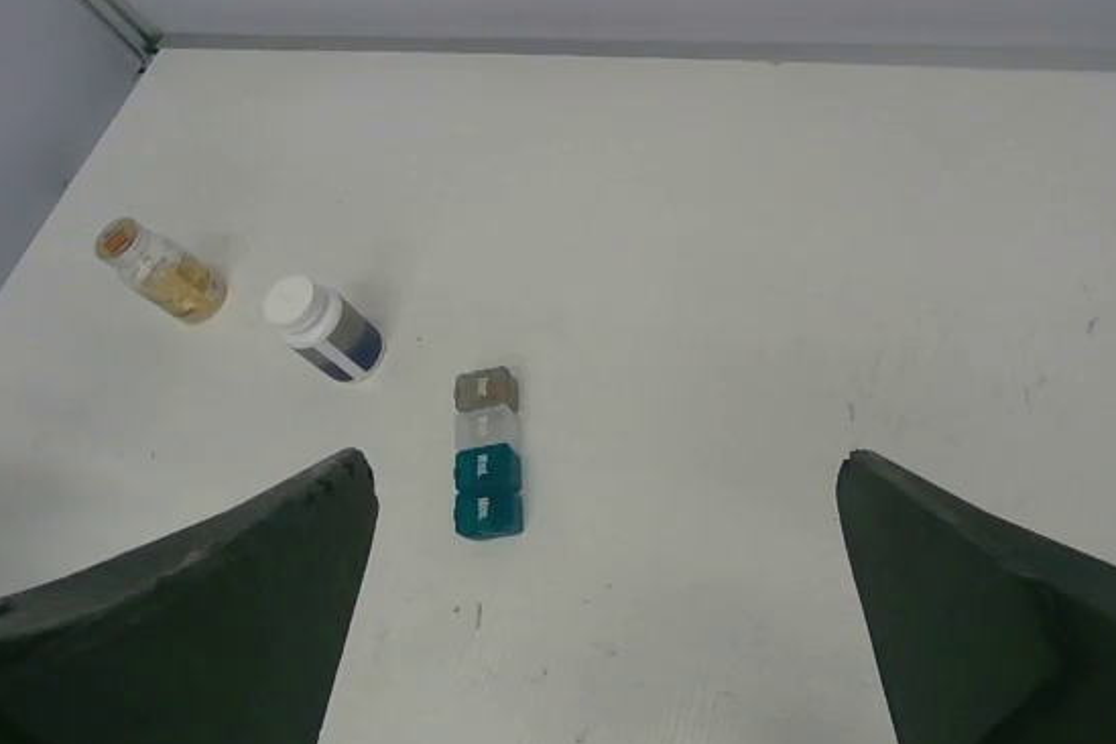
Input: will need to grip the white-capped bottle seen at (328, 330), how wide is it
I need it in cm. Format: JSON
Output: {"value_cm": 5.1}
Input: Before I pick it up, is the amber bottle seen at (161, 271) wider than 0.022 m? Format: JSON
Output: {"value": true}
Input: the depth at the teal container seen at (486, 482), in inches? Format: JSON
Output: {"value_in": 20.0}
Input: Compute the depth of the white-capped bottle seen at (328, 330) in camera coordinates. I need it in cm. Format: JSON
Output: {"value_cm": 54.8}
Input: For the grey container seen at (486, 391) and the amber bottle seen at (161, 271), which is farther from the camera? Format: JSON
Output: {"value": "amber bottle"}
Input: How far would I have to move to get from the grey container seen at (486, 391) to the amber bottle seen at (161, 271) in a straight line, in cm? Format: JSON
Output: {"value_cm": 30.5}
